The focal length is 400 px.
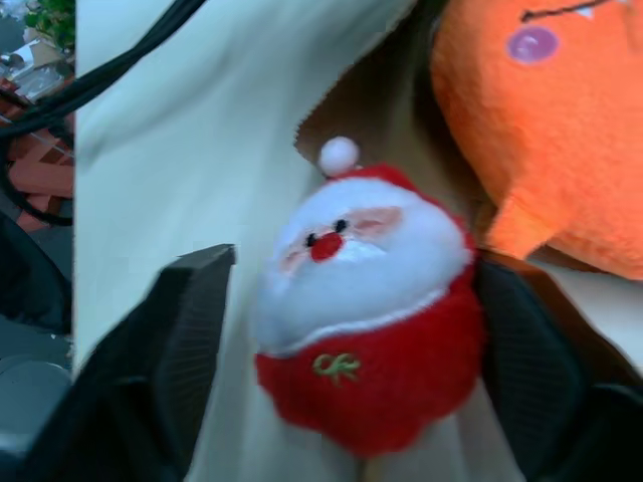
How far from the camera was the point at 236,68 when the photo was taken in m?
0.206

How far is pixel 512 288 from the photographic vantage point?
0.239 ft

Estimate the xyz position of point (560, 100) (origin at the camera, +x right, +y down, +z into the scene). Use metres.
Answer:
(0.053, -0.031, 0.086)

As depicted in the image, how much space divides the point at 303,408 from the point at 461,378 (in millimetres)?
35

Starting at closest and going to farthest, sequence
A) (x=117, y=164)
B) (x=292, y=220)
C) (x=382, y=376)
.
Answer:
1. (x=382, y=376)
2. (x=292, y=220)
3. (x=117, y=164)

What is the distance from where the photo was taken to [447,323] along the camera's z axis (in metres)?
0.080

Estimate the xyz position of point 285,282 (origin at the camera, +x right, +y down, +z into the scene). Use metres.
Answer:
(-0.007, 0.010, 0.094)

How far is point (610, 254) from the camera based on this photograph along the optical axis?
8.6cm

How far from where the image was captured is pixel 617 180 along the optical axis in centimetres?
8.1

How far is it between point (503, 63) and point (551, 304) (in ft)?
0.184

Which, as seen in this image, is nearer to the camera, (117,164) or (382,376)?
(382,376)

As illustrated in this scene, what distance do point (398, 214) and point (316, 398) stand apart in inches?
1.75

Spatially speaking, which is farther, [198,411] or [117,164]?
[117,164]

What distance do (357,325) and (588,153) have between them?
0.061m

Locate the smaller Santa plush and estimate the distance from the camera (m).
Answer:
(366,300), 0.083 m

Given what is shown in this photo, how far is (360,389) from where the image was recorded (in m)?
0.079

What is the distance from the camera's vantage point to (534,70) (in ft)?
0.287

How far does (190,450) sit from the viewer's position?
0.074 m
